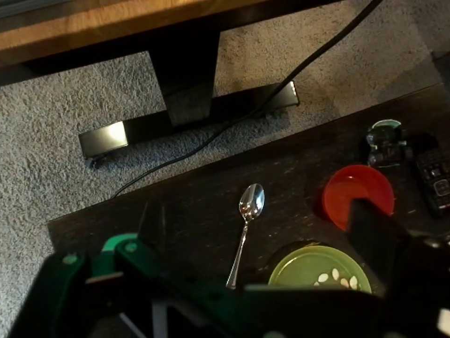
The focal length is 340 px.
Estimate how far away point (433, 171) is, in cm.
60.4
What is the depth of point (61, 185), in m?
1.086
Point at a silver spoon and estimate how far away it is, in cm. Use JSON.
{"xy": [251, 202], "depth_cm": 62.8}
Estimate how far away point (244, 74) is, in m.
1.089
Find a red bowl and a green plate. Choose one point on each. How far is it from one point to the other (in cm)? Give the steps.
Red bowl: at (357, 182), depth ≈ 61.6 cm
Green plate: at (310, 262), depth ≈ 62.1 cm
Offset across the image ≈ 16.7 cm
Depth offset = 62.1 − 61.6 = 0.5 cm
Straight-line distance = √(offset across the image² + depth offset²) = √(16.7² + 0.5²) = 16.7 cm
